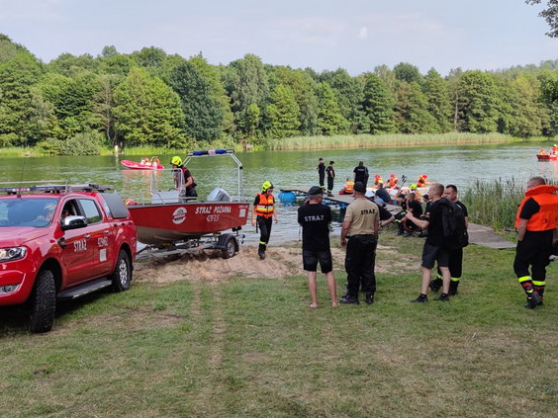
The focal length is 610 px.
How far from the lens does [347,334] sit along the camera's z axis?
726 cm

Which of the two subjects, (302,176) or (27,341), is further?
(302,176)

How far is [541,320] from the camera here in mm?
7699

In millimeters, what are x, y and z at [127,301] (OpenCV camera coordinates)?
(-2346, 1437, 9335)

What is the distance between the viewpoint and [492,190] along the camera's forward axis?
20.5m

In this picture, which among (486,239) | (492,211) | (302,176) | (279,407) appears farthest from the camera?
(302,176)

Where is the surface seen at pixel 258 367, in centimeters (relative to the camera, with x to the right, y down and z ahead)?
(-20, 155, 601)

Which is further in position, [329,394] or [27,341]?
[27,341]

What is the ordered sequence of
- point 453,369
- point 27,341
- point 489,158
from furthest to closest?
point 489,158 > point 27,341 > point 453,369

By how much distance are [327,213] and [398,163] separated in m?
47.3

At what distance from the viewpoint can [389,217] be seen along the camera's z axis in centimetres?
1001

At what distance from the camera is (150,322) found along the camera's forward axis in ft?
26.3

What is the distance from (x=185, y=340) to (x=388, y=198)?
569 inches

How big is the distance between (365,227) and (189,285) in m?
3.55

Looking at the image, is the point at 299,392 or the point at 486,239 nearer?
the point at 299,392

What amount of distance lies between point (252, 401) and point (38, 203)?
5187 millimetres

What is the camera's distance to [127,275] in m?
10.4

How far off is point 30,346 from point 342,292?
4953 millimetres

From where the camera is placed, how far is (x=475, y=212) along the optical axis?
19.1 metres

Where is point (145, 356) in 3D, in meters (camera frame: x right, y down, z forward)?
(-1.41, 1.56, 6.40)

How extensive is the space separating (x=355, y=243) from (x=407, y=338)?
2.19 m

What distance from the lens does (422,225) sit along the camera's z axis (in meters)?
9.00

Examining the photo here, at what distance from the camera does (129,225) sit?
10.7 meters
